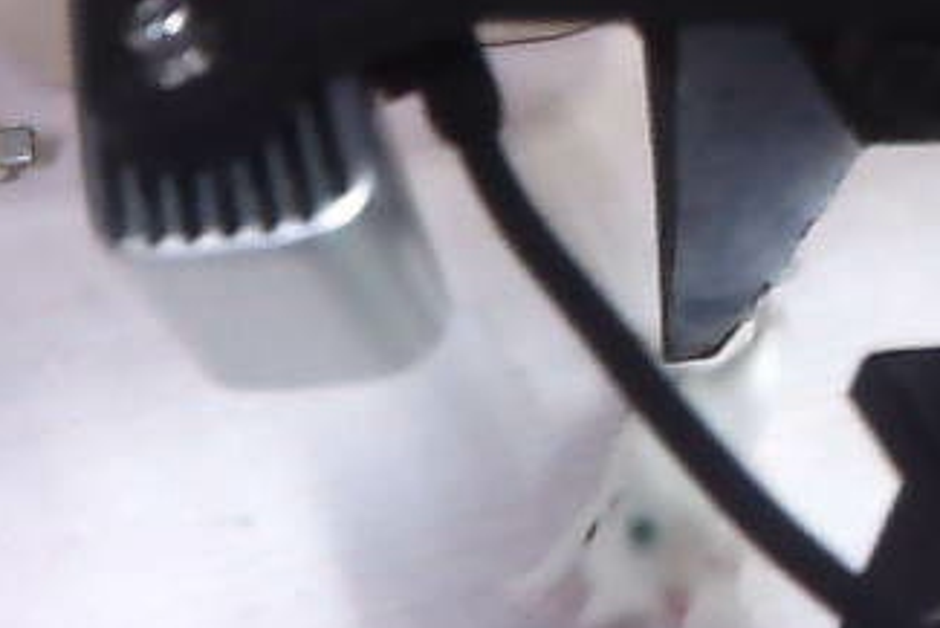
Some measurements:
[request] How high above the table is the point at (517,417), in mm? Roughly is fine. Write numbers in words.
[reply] zero millimetres
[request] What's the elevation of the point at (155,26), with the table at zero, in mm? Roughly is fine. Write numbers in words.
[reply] one hundred thirty-two millimetres
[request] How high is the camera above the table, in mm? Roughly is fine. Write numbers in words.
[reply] one hundred eighty-seven millimetres
